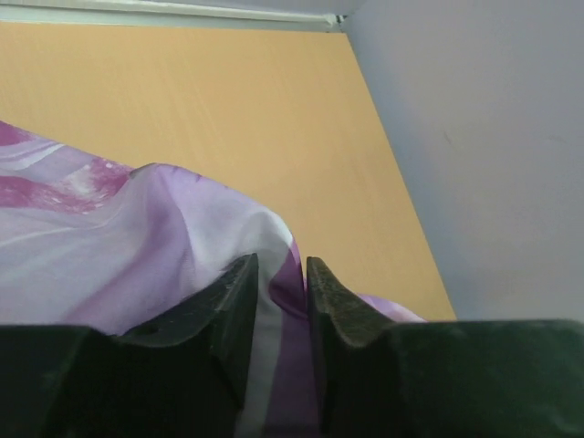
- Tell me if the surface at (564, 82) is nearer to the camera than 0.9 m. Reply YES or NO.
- YES
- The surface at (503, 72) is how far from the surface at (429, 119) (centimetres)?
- ~11.7 cm
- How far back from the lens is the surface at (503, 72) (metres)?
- Around 0.458 m.
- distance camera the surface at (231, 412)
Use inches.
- Approximately 3.7 in.
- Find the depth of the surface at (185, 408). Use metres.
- Somewhere near 0.062 m.
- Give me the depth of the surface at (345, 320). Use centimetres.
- The depth is 8.1 cm.
